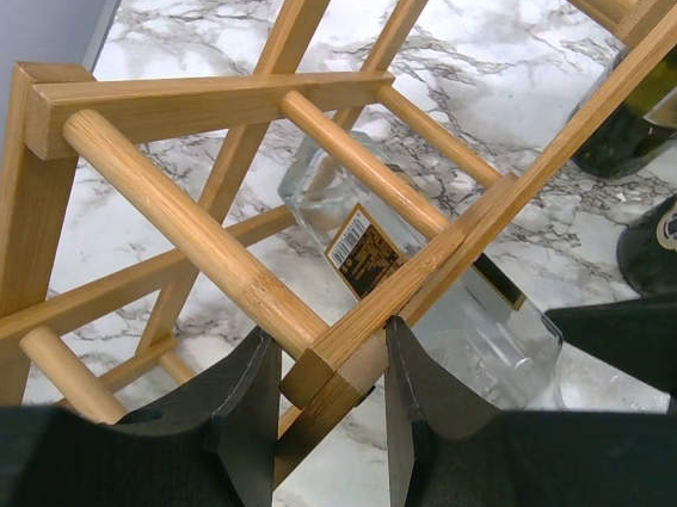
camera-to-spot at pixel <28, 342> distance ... 189mm
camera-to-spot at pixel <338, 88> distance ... 255mm
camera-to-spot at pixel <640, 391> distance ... 334mm
